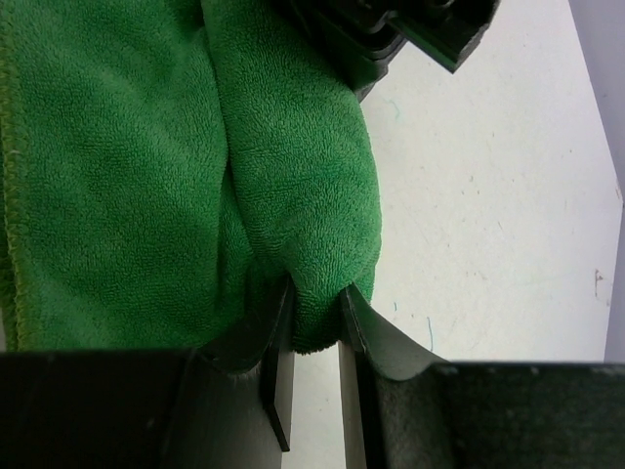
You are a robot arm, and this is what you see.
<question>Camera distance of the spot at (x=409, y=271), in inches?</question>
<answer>About 9.9 in.</answer>
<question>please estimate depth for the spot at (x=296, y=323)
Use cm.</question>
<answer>Looks like 13.0 cm.</answer>
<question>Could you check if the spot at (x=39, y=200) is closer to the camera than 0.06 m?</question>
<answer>No.</answer>
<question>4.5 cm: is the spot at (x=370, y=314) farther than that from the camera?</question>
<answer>Yes.</answer>
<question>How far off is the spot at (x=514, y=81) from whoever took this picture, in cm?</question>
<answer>About 38.8 cm from the camera.</answer>
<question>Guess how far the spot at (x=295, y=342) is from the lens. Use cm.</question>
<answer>I'd say 13.1 cm.</answer>
